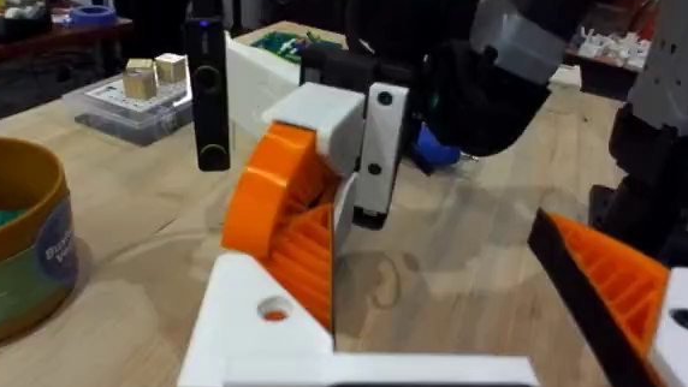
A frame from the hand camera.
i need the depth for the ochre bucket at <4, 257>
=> 254mm
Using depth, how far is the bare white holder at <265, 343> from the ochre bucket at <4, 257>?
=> 260mm
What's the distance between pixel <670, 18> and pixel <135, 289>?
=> 462mm
